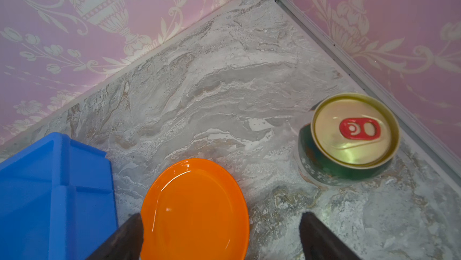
If you faced the camera, which of your ears, right or left, would be farther from the blue plastic bin near (x=39, y=214)?
=> left
Would you be wrong to say the blue plastic bin near (x=39, y=214) is in neither the centre nor the left of the picture?
=> yes
